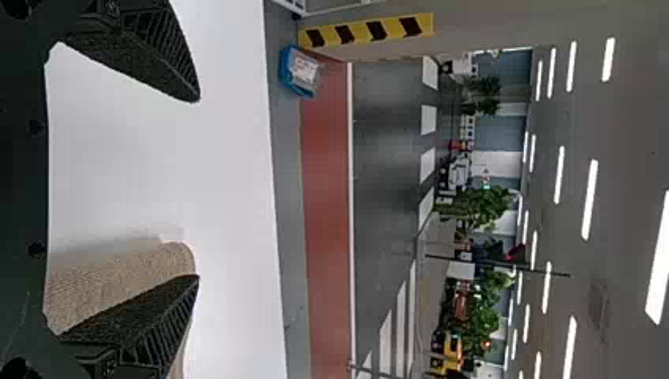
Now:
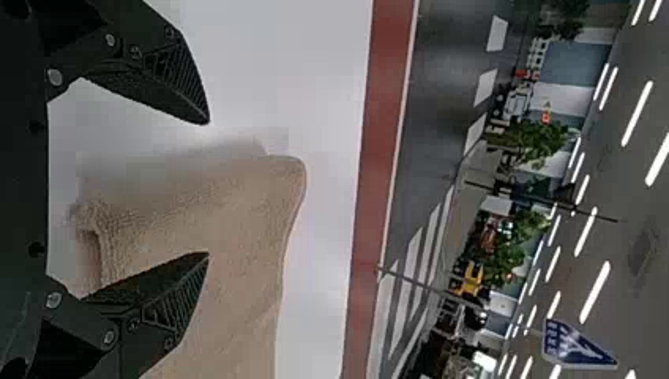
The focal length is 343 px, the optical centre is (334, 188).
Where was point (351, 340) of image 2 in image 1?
out of view
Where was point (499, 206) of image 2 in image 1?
[464, 270]
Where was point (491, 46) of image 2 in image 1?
[425, 130]
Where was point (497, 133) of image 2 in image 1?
[447, 203]
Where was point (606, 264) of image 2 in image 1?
[572, 319]
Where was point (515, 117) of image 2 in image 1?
[459, 187]
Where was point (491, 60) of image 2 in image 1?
[428, 141]
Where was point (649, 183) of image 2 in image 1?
[585, 237]
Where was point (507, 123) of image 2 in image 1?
[454, 193]
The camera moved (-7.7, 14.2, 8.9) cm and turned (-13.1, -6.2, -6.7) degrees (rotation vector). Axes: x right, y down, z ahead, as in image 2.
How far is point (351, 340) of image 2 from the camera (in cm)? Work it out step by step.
Same point in image 1: out of view, so can't triangulate
Depth ≈ 351.9 cm
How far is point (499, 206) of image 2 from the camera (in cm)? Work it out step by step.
Same point in image 1: (464, 270)
Lens distortion: small
Corrected for the turn = (464, 270) rotated by (13.1, 6.2, 6.7) degrees = (497, 209)
Disparity in y = 209 - 206 = 3 px, too small to triangulate
Depth ≈ 1173.7 cm
